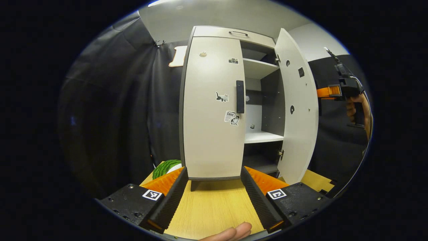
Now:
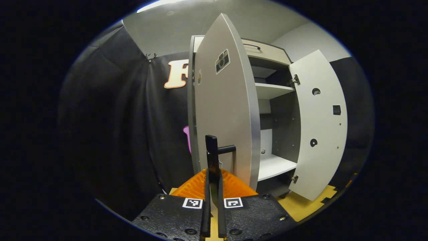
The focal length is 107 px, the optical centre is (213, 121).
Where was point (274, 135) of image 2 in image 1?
[263, 111]
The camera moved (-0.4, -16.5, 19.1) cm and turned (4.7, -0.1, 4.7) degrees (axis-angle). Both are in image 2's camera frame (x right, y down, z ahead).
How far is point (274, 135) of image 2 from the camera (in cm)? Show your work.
In image 1: (263, 111)
Lens distortion: too large to triangulate
Depth ≈ 64.4 cm
